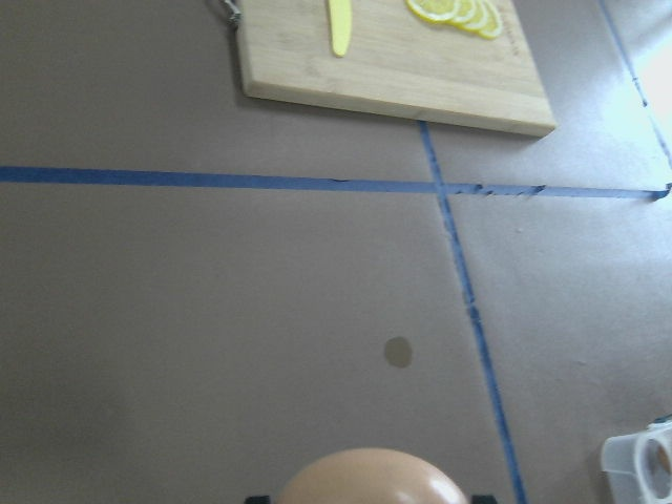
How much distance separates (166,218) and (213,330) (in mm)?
76

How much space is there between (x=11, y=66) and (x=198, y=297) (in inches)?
7.20

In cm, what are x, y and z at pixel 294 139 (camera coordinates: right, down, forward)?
(-3.2, -8.8, 37.3)

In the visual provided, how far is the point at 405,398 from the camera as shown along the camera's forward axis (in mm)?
336

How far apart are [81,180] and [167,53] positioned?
0.394ft

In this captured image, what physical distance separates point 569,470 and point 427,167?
268mm

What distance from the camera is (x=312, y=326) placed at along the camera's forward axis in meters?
0.324

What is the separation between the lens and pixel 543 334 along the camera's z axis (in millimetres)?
416

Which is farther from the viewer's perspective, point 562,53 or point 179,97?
point 562,53

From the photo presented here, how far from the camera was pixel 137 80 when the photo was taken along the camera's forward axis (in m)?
0.332

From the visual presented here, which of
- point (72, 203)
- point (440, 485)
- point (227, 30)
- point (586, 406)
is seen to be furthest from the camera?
point (586, 406)

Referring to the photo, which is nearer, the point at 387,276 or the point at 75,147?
the point at 75,147

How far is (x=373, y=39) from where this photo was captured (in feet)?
1.395

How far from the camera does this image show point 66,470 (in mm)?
239

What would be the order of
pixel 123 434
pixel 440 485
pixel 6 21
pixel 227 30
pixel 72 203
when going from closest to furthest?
pixel 440 485 < pixel 123 434 < pixel 72 203 < pixel 6 21 < pixel 227 30

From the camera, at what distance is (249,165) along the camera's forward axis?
0.347 meters

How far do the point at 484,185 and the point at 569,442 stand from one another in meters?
0.228

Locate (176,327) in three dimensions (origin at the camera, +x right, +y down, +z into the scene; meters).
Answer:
(-0.093, 0.042, 0.286)

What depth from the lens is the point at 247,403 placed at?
288 mm

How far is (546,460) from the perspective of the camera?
0.370m

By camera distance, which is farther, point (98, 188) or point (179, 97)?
point (179, 97)

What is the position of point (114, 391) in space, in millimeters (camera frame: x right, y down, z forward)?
(-118, 73, 260)

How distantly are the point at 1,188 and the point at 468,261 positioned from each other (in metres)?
0.330
